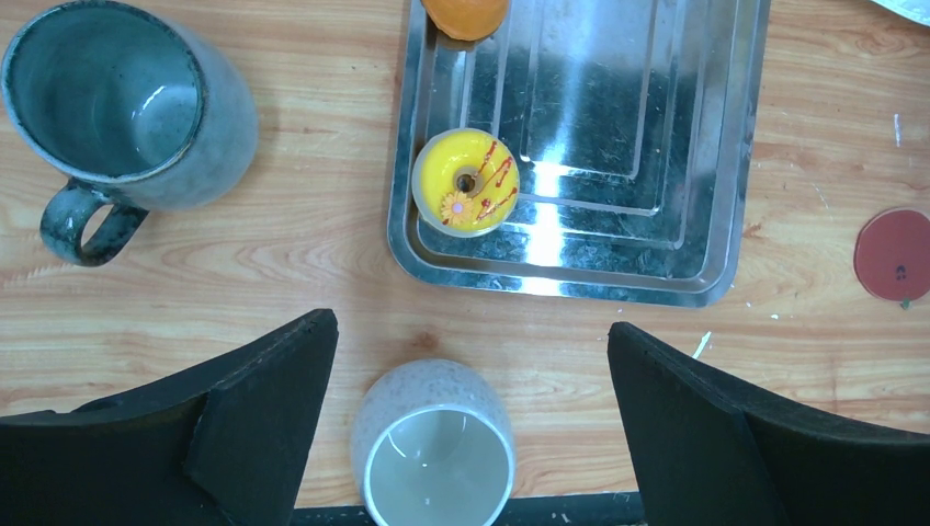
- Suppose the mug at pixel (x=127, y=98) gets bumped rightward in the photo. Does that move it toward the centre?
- yes
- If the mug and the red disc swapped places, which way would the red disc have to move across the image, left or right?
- left
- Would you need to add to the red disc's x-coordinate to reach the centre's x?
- no
